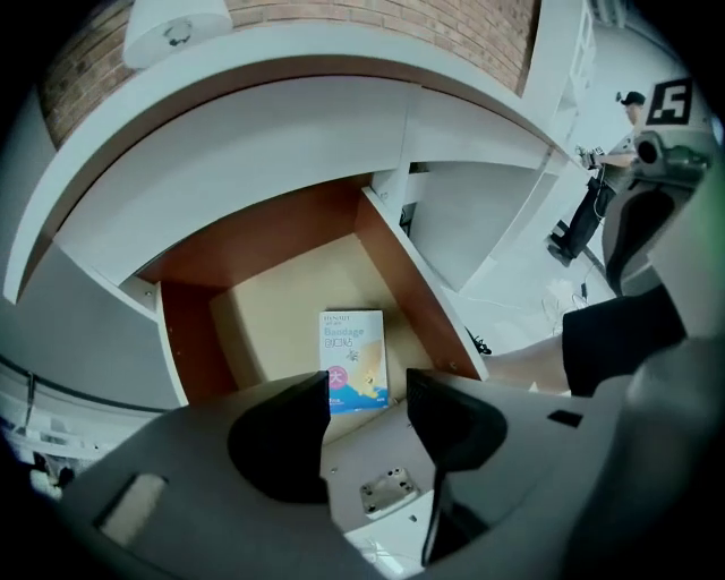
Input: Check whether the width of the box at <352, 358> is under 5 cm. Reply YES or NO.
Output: NO
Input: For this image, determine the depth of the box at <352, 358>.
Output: 21.5 cm
